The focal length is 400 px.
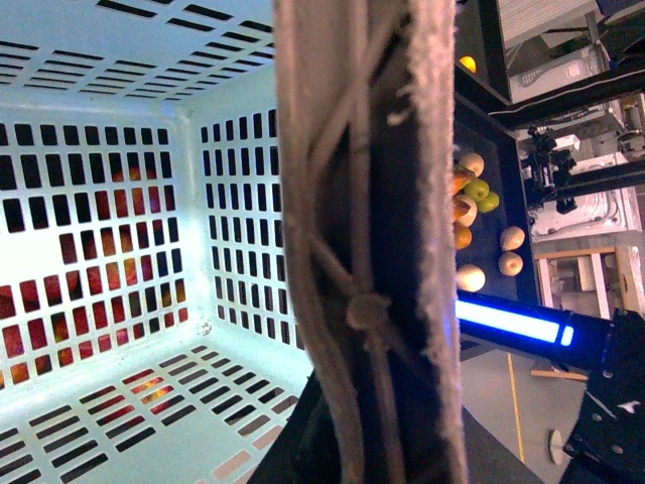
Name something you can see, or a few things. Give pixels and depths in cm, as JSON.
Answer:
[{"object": "blue light bar", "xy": [504, 321], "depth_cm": 37.4}]

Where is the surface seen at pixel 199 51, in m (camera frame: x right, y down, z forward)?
(-0.065, -0.104, 0.213)

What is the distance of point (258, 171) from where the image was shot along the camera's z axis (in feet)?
0.946

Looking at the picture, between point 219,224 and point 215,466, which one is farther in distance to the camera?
point 219,224

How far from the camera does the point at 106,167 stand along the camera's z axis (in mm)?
288

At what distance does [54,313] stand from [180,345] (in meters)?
0.100

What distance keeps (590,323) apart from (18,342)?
0.426 m

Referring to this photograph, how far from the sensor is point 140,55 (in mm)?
209

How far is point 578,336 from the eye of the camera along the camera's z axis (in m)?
0.323

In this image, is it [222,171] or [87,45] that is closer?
[87,45]

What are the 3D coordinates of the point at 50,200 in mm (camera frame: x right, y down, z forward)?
(-180, -31, 265)

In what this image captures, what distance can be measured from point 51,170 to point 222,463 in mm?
216

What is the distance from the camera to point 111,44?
18.8 centimetres

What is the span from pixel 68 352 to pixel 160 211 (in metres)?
0.123

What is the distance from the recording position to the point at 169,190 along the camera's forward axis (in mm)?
323

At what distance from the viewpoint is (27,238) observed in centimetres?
25.8

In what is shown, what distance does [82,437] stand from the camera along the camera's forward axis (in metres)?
0.251

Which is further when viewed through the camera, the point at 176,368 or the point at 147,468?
the point at 176,368
